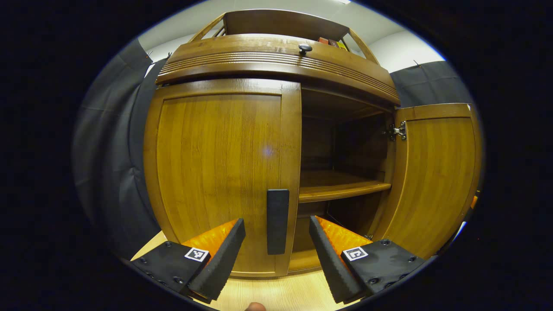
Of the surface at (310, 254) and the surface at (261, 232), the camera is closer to the surface at (261, 232).
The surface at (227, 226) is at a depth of 121 millimeters.
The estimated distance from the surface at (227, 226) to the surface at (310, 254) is 388 millimeters.
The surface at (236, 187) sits 209 millimeters from the camera.
